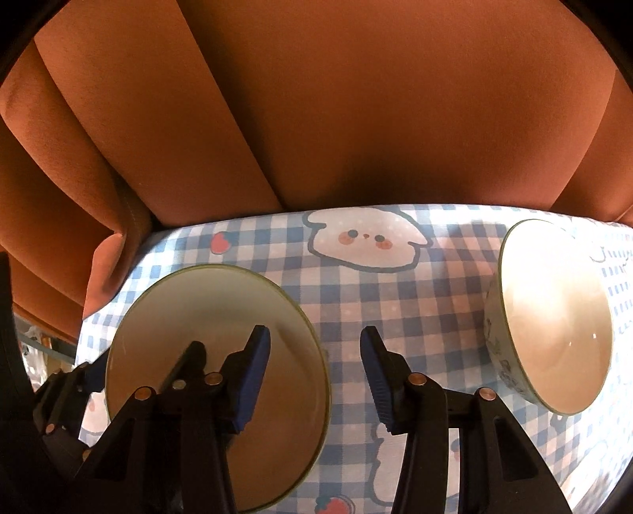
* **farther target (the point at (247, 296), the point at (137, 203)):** The point at (137, 203)
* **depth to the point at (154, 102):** 4 inches
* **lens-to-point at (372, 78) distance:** 4 inches
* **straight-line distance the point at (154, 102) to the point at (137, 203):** 5 inches
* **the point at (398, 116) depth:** 5 inches
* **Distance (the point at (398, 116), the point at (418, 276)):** 5 inches
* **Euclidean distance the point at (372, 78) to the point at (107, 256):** 10 inches
